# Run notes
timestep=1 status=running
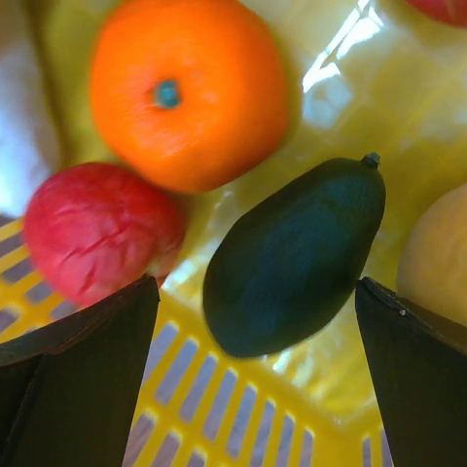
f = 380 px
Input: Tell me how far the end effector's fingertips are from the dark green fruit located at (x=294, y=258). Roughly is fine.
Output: 1 inch
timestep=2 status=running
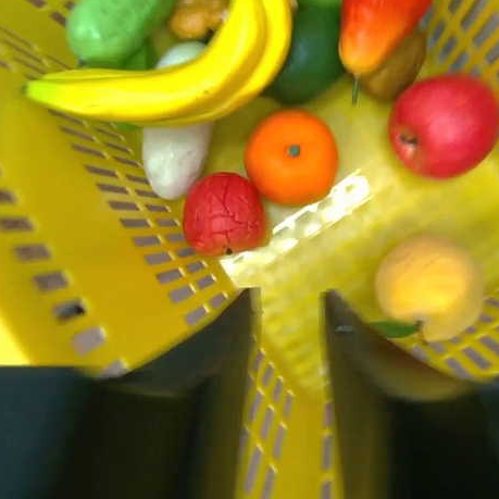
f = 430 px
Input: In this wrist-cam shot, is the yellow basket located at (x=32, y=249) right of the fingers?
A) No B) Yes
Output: A
